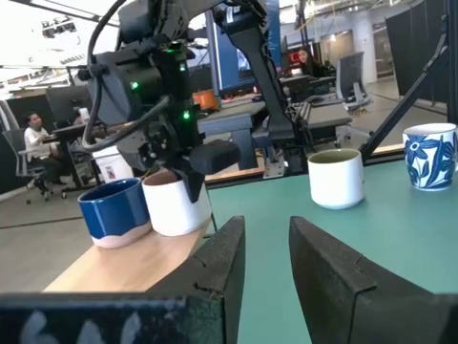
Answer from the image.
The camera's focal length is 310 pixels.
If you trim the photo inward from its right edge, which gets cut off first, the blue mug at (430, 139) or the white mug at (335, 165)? the blue mug
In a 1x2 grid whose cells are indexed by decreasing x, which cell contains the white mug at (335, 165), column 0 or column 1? column 0
